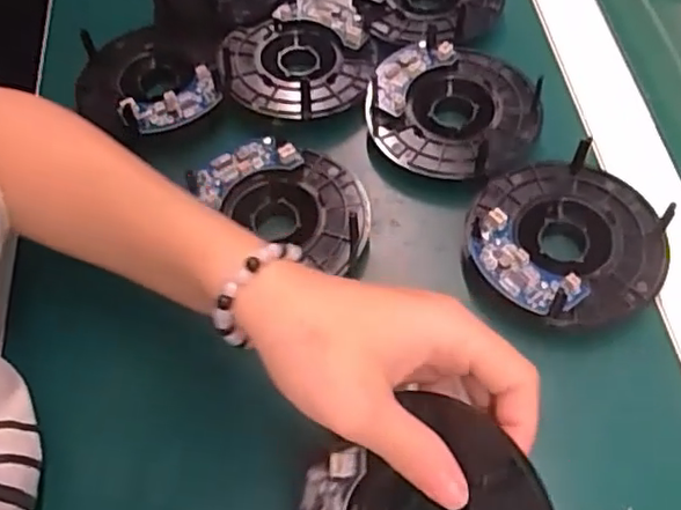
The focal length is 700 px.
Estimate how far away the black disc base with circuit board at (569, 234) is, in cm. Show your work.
Opposite edges: (462, 252), (670, 252)
Real size ≈ 10.9 cm
Apparent size = 670 - 462 = 208 px
Distance = focal length * real size / apparent size = 700 * 10.9 / 208 = 36.7 cm
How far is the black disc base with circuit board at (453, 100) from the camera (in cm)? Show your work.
Opposite edges: (364, 109), (543, 110)
Real size ≈ 10.7 cm
Apparent size = sqrt((543 - 364)^2 + (110 - 109)^2) = 179 px
Distance = focal length * real size / apparent size = 700 * 10.7 / 179 = 41.8 cm
